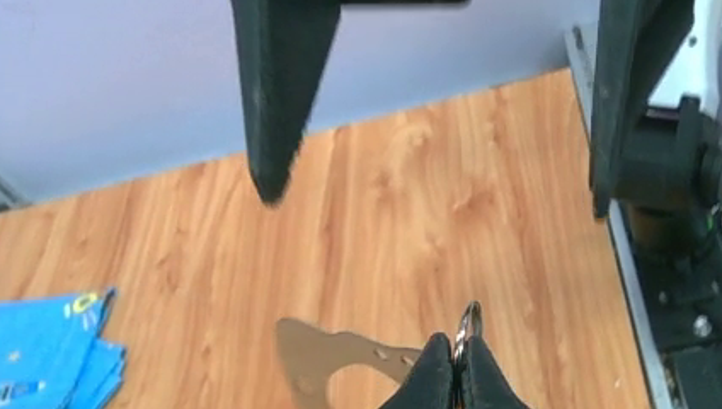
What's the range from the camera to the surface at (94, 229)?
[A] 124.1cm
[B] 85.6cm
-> [B]
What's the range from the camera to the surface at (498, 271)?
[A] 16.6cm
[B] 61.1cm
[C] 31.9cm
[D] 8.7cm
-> [B]
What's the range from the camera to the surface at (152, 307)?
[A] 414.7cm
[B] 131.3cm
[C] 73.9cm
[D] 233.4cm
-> [C]
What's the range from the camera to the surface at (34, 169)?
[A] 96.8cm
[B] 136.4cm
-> [A]
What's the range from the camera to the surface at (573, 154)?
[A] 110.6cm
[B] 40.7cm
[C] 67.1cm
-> [C]
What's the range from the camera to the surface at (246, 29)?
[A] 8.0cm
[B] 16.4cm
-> [B]
